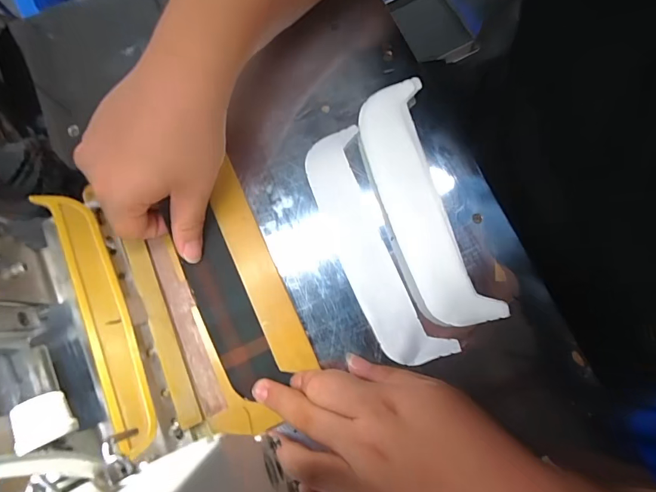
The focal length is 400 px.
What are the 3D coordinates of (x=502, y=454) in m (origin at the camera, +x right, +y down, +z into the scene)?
(0.096, 0.114, 0.221)

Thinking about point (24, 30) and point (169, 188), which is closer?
point (169, 188)

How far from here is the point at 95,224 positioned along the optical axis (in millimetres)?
286

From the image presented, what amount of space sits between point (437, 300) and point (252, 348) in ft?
0.466

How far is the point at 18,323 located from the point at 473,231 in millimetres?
331

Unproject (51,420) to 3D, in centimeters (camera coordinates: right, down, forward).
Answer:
(-10.7, 6.7, 15.3)

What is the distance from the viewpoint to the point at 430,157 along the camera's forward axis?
0.335m

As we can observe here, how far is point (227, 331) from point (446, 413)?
0.161 m

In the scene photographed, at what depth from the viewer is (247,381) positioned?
289 mm

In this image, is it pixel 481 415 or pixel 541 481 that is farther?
pixel 481 415

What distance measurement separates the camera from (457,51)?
1.011m

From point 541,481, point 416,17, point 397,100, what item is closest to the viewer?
point 541,481

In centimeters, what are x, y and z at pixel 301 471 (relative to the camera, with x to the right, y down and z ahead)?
(-1.6, 13.6, 24.0)

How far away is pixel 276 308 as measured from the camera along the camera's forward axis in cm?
30.1

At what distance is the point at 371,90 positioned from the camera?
34.3 cm

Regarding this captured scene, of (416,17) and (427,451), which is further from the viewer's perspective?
(416,17)

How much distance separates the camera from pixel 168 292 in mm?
300

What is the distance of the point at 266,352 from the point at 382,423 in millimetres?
103

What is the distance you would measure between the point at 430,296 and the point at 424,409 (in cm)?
8.8

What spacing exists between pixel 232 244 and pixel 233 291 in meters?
0.036

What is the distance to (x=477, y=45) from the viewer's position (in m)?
1.049

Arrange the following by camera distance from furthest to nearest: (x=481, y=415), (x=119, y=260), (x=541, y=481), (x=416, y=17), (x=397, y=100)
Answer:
(x=416, y=17), (x=397, y=100), (x=119, y=260), (x=481, y=415), (x=541, y=481)

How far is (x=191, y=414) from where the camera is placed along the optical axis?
0.899 ft
